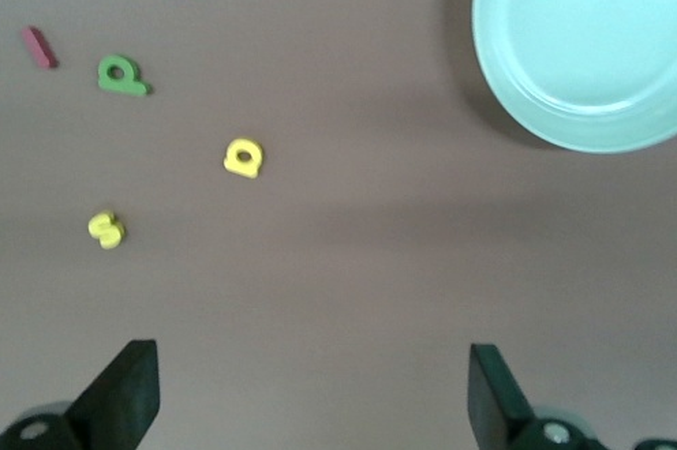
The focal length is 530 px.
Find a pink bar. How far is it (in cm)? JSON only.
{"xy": [32, 37], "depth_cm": 34.8}
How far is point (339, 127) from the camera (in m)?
0.38
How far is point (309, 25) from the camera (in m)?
0.36
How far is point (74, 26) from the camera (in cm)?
35.3
